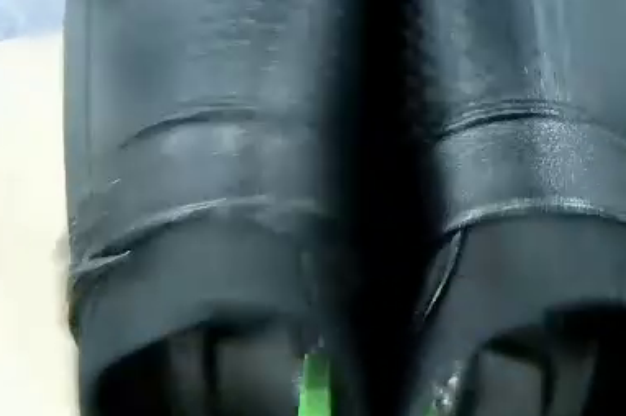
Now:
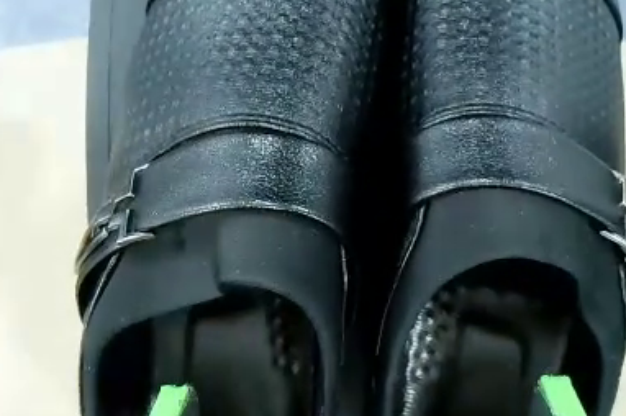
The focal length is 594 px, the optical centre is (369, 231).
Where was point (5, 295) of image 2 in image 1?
out of view
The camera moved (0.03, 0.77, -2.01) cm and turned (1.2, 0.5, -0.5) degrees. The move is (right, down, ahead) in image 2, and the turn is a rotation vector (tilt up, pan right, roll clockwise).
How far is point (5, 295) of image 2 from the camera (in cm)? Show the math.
Match in image 1: out of view, so can't triangulate
Depth ≈ 29.2 cm
